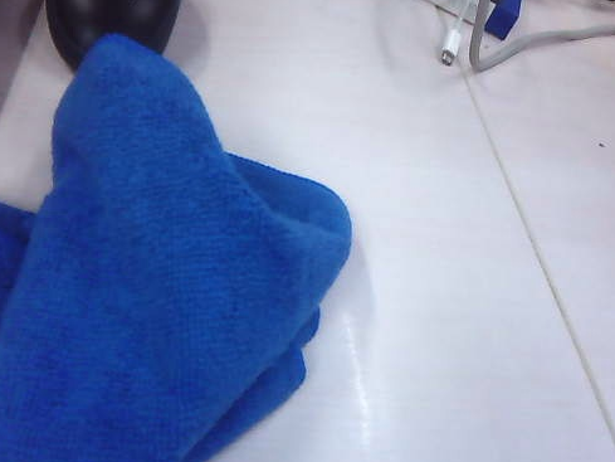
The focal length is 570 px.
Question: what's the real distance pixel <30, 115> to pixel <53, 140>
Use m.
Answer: 0.068

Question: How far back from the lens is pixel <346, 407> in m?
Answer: 0.212

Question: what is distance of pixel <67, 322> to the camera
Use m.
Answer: 0.168

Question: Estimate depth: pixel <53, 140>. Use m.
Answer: 0.206

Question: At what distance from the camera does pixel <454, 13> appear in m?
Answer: 0.458

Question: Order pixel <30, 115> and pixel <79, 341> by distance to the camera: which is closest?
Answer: pixel <79, 341>

